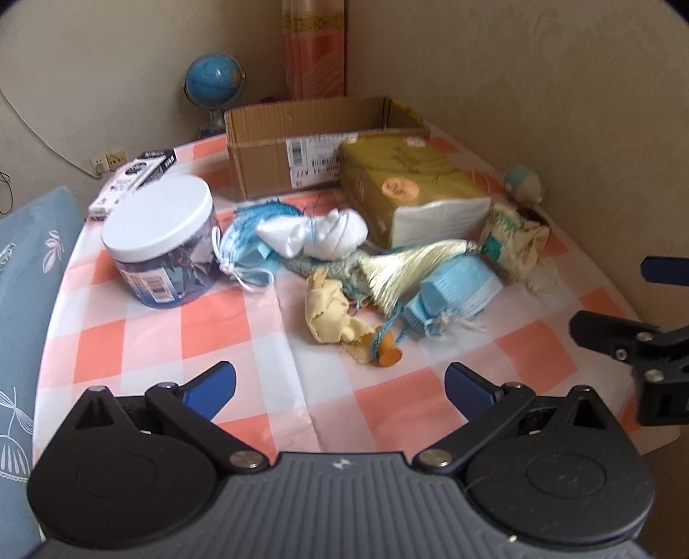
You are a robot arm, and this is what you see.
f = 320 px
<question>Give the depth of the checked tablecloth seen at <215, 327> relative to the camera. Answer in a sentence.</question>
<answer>That's 22.8 centimetres.</answer>
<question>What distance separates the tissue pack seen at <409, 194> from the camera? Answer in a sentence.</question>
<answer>The tissue pack seen at <409, 194> sits about 23.8 centimetres away.</answer>
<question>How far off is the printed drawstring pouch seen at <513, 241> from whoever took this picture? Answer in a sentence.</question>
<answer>It's about 23.1 centimetres away.</answer>
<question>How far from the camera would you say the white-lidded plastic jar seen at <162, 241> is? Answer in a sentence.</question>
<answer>I'd say 19.5 centimetres.</answer>
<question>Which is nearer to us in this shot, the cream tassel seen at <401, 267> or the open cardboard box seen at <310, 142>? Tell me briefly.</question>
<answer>The cream tassel, it seems.</answer>
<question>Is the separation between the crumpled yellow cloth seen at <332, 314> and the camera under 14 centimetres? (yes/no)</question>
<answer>no</answer>
